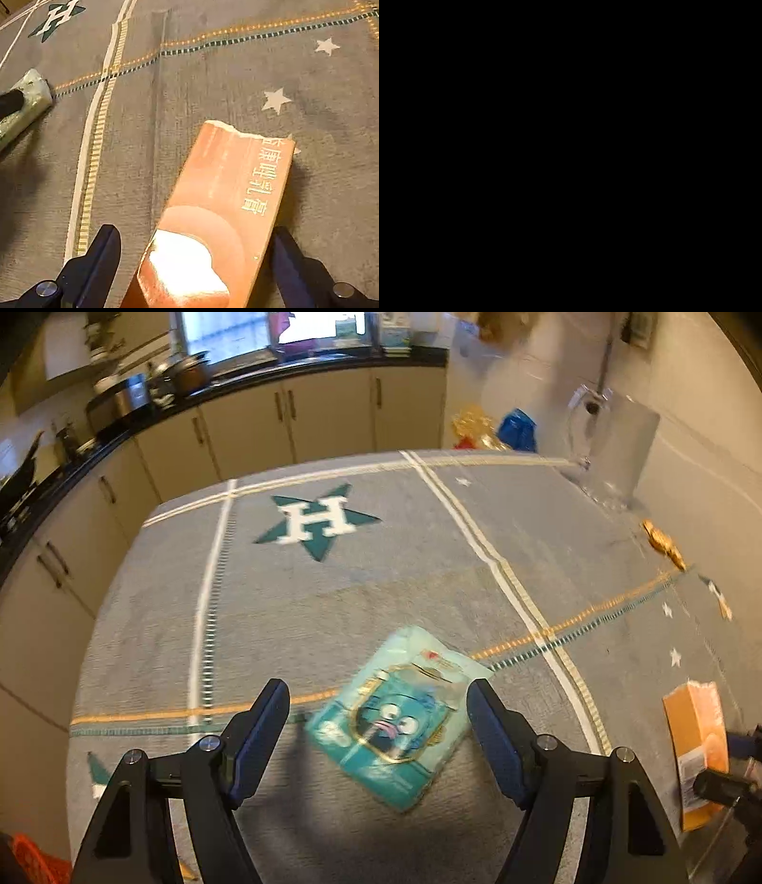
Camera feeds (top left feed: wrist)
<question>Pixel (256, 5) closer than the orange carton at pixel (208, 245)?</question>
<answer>Nope.</answer>
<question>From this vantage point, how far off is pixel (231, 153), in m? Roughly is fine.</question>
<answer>The depth is 0.12 meters.</answer>
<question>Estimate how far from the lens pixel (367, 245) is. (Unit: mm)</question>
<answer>Looks like 107 millimeters.</answer>
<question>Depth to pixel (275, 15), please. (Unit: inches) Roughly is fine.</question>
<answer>Approximately 8 inches.</answer>
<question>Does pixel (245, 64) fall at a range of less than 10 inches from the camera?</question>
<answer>Yep.</answer>
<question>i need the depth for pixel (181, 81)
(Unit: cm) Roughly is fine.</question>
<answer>About 19 centimeters from the camera.</answer>
